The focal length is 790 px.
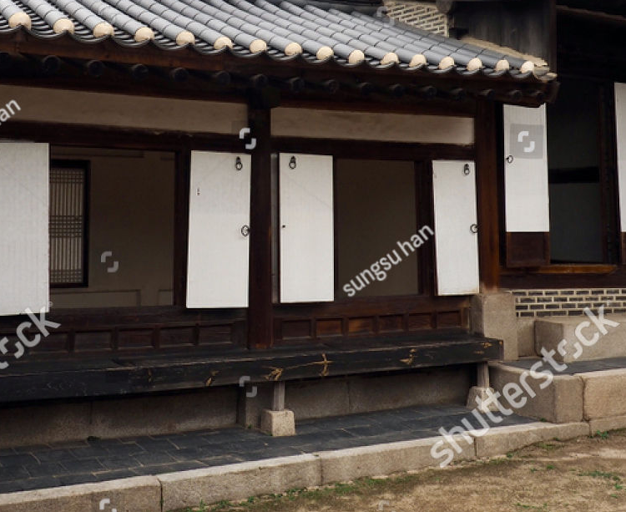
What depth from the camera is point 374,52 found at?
24.8 ft

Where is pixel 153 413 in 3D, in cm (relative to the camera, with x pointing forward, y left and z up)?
(751, 150, -145)

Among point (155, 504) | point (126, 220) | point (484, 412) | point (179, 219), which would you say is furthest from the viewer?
point (126, 220)

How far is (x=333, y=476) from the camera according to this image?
7.08 m

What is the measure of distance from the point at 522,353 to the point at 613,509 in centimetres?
315

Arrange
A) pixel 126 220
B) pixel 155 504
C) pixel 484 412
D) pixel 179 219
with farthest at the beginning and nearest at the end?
pixel 126 220, pixel 484 412, pixel 179 219, pixel 155 504

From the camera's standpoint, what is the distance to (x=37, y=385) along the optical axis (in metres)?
6.51

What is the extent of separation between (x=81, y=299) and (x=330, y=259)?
16.0 ft

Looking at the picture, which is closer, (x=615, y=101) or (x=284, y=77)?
(x=284, y=77)

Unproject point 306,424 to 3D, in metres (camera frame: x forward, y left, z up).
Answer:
(8.19, 0.08, -1.66)

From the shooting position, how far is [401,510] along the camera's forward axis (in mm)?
6590

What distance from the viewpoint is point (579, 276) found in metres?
10.3

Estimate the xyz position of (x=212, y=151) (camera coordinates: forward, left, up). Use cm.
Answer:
(757, 97, 101)

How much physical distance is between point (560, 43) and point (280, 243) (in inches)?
189

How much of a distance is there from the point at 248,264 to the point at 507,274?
3460 millimetres

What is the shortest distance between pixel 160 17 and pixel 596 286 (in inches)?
253

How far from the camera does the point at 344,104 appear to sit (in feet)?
27.2

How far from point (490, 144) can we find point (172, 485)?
542 centimetres

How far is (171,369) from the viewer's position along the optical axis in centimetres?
710

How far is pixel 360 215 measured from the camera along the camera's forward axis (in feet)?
45.1

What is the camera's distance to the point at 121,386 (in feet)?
22.5

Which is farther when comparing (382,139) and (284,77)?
(382,139)
